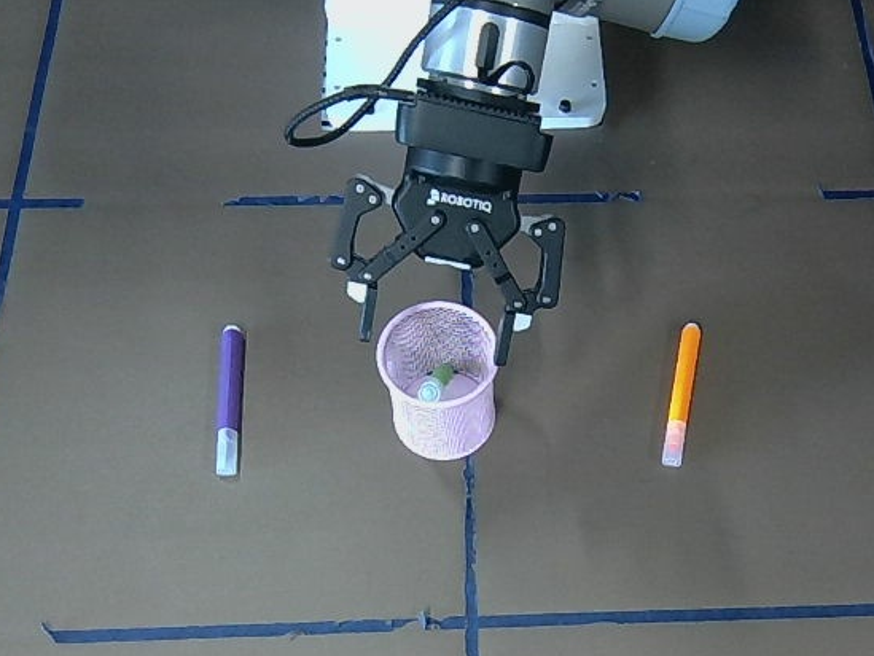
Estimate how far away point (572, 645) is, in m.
0.832
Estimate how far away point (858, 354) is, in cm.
95.4
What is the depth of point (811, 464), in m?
0.907
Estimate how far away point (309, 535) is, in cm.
86.0
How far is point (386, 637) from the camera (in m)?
0.830
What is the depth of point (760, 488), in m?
0.890
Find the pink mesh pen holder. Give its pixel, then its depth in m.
(440, 359), 0.906 m
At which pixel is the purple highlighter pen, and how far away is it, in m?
(231, 379), 0.904 m
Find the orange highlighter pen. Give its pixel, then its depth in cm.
(688, 362), 92.6 cm
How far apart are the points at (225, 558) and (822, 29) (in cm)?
78.0
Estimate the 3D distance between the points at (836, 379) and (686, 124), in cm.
29.8
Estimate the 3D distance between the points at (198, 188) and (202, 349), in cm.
17.3
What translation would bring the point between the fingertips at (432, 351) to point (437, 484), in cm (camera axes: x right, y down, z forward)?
-1.1, 9.0, 13.7
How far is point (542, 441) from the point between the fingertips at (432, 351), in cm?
17.6
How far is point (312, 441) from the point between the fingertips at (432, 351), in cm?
19.1
